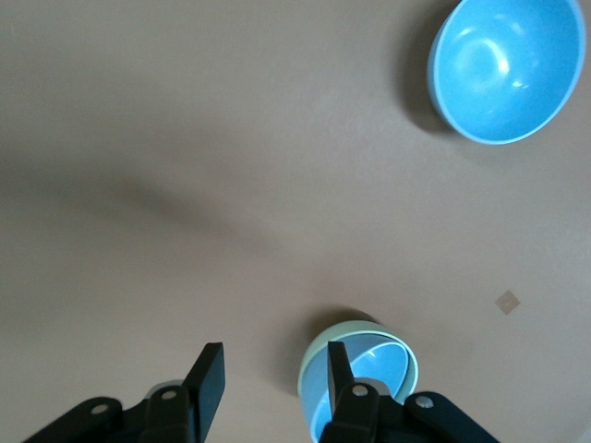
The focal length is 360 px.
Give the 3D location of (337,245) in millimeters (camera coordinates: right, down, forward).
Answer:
(43, 23, 398)

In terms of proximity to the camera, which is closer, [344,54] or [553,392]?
[344,54]

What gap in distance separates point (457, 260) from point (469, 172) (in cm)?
10.5

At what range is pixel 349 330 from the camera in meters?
0.380

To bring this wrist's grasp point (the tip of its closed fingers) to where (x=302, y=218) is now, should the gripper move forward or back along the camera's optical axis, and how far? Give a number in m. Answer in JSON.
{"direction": "forward", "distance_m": 0.219}

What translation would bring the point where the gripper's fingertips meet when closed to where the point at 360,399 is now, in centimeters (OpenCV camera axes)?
(3.0, -0.8, -5.3)

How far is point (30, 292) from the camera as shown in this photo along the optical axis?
0.375 metres

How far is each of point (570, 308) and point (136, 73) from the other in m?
0.577

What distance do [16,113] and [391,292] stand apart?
1.378ft

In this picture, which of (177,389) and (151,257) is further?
(151,257)

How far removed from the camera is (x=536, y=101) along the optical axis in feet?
1.081

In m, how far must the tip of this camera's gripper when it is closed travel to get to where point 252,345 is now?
0.279

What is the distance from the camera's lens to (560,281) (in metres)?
0.448

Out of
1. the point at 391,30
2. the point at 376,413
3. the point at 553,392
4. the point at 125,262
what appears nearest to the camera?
the point at 376,413

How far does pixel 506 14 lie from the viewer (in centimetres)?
31.5

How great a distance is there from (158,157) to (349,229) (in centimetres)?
21.0

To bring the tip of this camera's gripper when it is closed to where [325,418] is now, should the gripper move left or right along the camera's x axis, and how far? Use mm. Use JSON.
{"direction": "right", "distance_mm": 37}

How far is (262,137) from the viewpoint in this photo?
0.352m

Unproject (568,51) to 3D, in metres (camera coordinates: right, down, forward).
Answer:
(0.234, -0.151, 0.308)

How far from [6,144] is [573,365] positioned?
28.66 inches

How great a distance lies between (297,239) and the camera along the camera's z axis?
0.391m

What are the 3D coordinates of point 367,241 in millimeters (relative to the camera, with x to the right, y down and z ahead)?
(77, 18, 400)

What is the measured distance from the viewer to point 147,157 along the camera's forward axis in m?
0.346

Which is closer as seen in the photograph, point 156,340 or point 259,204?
point 259,204

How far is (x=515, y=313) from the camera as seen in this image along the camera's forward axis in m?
0.456

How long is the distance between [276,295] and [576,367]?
0.442 metres

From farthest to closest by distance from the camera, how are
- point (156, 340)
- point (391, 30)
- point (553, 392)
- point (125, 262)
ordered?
point (553, 392) > point (156, 340) > point (125, 262) > point (391, 30)
